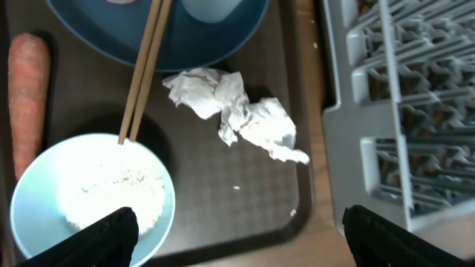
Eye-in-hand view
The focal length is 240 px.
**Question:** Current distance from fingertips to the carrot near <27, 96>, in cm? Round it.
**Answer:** Something like 22 cm.

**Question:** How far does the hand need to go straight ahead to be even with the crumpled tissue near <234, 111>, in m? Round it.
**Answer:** Around 0.16 m to go.

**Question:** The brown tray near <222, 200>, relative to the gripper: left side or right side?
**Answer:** From what I can see, left.

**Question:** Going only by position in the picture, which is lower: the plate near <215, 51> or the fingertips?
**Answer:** In the picture, the fingertips appear lower than the plate near <215, 51>.

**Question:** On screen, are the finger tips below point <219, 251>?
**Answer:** No.

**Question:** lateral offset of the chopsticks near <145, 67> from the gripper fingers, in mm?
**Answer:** Approximately 77 mm to the left.

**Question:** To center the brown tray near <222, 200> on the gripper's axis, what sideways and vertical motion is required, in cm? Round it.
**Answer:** Move 2 cm to the left and 11 cm down.

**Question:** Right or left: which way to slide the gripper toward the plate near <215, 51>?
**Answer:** left

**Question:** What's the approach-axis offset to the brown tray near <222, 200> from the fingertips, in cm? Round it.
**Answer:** About 14 cm.

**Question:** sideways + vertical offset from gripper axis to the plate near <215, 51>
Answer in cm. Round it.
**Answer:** The sideways and vertical offset from the gripper's axis to the plate near <215, 51> is 2 cm to the left and 4 cm up.

